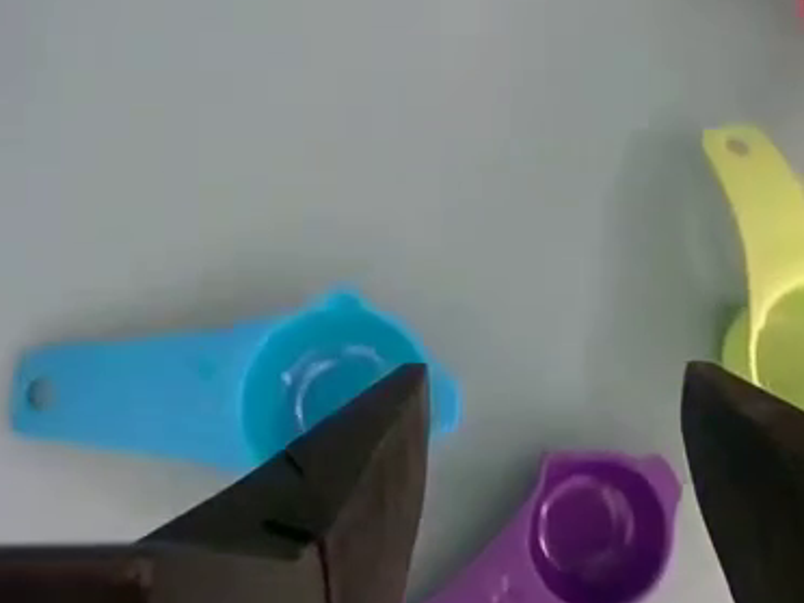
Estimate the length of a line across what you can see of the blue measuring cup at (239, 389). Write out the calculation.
Physical span ≈ 12.7 cm
Opposite edges: (18, 431), (426, 355)
Span in pixels = √((426 − 18)² + (431 − 355)²) = 415 px
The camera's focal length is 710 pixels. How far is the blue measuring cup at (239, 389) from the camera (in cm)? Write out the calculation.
Distance from the camera = focal length × physical span / span in pixels = 710 × 12.7 / 415 = 21.7 cm
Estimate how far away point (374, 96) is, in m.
0.266
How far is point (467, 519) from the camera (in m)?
0.248
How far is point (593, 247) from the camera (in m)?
0.277
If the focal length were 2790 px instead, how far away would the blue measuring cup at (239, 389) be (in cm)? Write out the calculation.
Distance from the camera = focal length × physical span / span in pixels = 2790 × 12.7 / 415 = 85.4 cm
